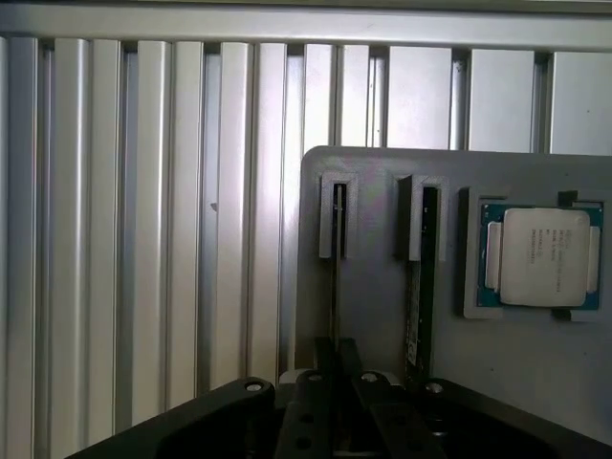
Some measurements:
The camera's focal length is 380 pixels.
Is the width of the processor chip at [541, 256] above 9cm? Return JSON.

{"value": false}

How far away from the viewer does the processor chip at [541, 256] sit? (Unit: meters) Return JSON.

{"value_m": 0.158}

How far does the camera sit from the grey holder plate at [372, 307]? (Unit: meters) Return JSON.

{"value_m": 0.172}

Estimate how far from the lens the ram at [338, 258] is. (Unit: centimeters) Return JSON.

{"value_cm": 15.5}

